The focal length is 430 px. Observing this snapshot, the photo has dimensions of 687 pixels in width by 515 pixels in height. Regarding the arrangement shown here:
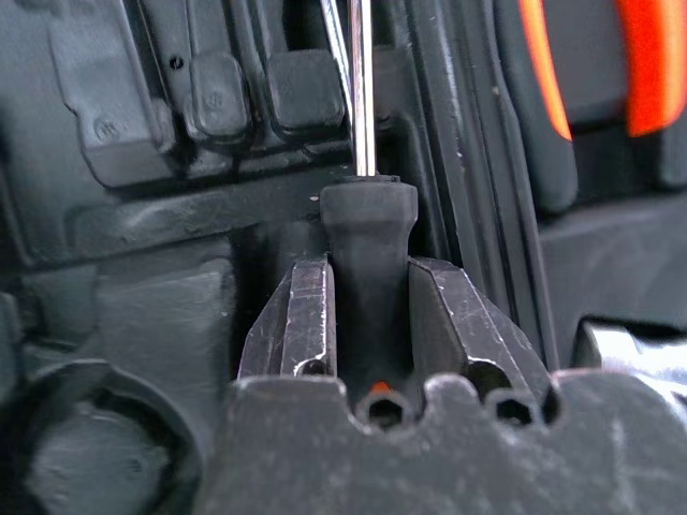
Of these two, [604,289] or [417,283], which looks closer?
[417,283]

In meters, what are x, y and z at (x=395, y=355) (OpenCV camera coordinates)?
(0.012, 0.021, 0.090)

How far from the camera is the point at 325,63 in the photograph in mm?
107

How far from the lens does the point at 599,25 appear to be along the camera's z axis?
0.379ft

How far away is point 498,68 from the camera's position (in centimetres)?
10.5

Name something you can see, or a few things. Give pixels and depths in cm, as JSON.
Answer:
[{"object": "long screwdriver", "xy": [365, 248], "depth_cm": 8.7}]

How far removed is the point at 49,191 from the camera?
0.373ft

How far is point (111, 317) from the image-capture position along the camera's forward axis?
0.101 meters

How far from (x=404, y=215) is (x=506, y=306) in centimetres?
4.1

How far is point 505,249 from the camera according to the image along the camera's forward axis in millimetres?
108

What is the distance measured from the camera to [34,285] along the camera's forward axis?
0.352ft

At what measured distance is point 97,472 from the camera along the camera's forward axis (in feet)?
0.339

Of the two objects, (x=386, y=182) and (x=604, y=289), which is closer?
(x=386, y=182)

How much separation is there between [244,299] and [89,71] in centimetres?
6.7

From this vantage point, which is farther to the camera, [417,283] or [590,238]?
[590,238]

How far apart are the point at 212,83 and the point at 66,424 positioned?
0.297 ft

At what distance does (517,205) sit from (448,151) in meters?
0.023

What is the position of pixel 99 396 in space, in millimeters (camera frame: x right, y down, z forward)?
(-58, 35, 103)
